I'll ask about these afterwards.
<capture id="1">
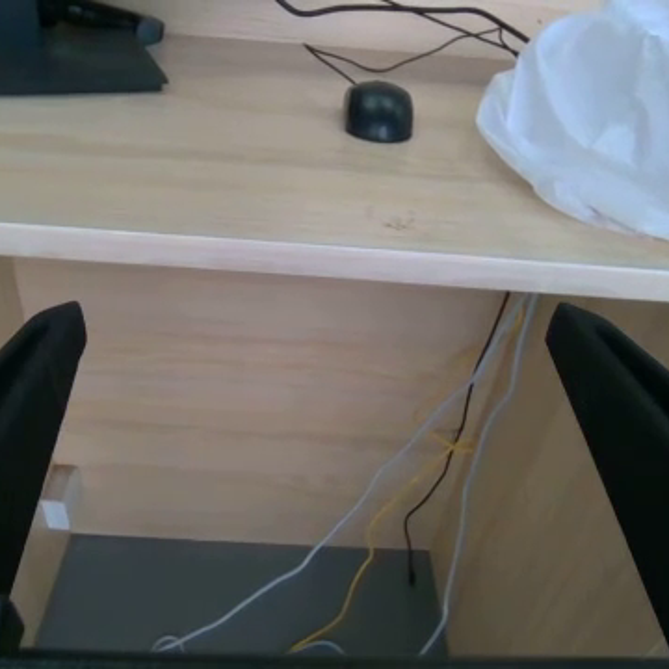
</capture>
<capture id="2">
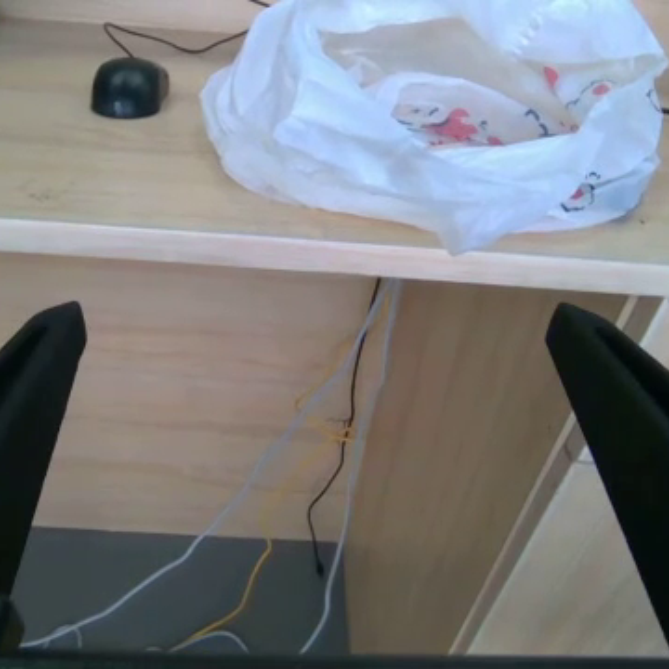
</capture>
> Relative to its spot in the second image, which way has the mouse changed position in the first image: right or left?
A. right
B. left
A.
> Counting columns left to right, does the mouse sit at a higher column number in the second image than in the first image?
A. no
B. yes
A.
